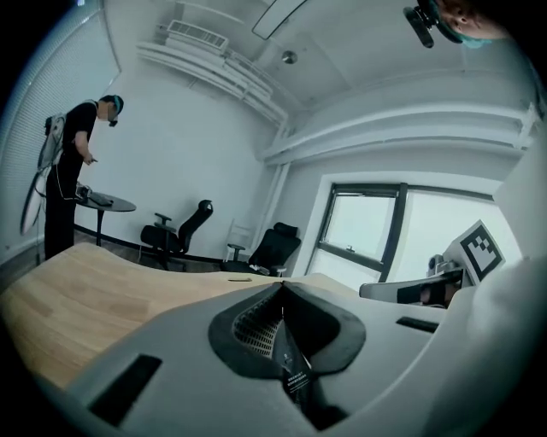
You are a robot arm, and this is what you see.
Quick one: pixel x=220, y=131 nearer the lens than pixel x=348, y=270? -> no
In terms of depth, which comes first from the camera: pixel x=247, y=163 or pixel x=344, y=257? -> Of the two, pixel x=247, y=163 and pixel x=344, y=257, the one nearest the camera is pixel x=344, y=257.
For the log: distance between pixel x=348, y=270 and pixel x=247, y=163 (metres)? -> The estimated distance from pixel x=247, y=163 to pixel x=348, y=270 is 2.23 metres.
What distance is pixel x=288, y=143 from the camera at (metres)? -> Looking through the camera, pixel x=288, y=143 is about 1.54 metres away.
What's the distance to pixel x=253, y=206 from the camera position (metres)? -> The picture puts pixel x=253, y=206 at a depth of 2.32 metres.
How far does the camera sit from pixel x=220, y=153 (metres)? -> Pixel x=220, y=153 lies at roughly 1.84 metres from the camera.
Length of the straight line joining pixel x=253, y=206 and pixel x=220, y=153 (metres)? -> Pixel x=220, y=153 lies at a distance from pixel x=253, y=206 of about 1.06 metres.
